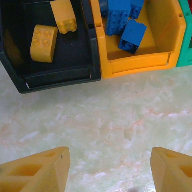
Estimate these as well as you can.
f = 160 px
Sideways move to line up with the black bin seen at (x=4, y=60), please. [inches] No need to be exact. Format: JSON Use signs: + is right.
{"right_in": -5}
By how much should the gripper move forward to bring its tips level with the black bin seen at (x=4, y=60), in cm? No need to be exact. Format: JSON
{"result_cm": 11}
